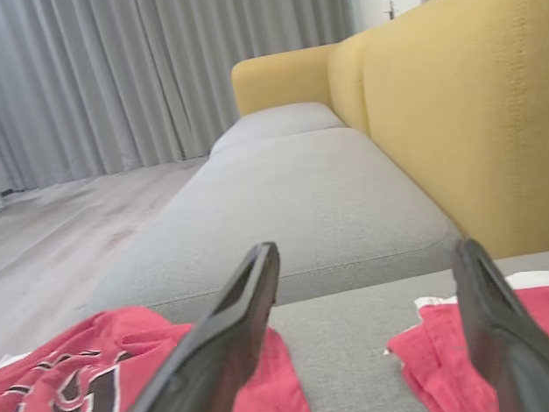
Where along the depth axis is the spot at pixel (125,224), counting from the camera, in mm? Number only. 2242
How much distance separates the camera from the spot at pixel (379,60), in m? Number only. 1.17
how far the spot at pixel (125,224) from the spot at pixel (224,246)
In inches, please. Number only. 67
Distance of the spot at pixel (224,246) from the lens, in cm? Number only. 65
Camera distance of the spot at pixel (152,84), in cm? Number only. 360
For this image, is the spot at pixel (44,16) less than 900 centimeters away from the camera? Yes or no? yes
